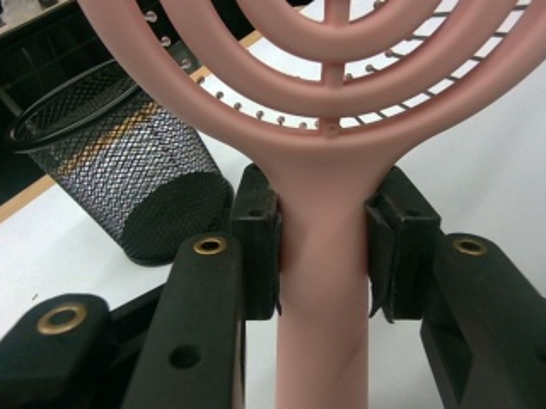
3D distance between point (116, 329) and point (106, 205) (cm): 15.5
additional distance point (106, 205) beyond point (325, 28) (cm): 13.6
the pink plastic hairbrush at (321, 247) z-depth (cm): 9.2
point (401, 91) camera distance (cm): 7.5
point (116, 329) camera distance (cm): 6.9
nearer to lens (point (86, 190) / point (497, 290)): point (497, 290)
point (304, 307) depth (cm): 9.3
